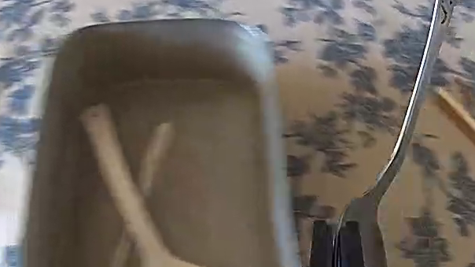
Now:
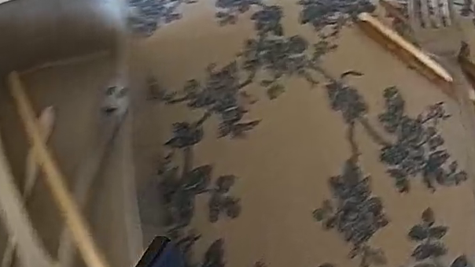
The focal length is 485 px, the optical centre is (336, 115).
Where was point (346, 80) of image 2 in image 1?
[425, 141]
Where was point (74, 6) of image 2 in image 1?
[212, 39]
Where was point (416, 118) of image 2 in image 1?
out of view
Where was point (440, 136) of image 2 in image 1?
out of view
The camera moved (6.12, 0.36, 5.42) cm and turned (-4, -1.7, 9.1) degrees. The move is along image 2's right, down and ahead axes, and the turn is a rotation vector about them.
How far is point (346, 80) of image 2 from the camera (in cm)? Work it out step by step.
In image 1: (425, 141)
Lens distortion: small
Corrected for the turn = (425, 141) rotated by (4, 1.7, -9.1) degrees = (440, 92)
Disparity in x = 440 - 346 = 94 px
Pixels from centre = 440 - 336 = 104 px
Depth = (focal length * move right - pixels from centre * move ahead) / disparity = (485 * 6.12 - 104 * 5.42) / 94 = (2968.2 - 563.68) / 94 = 2404.52 / 94 = 25.6 cm
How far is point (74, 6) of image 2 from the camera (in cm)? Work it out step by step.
In image 1: (212, 39)
Lens distortion: too large to triangulate
Depth: about 21.7 cm
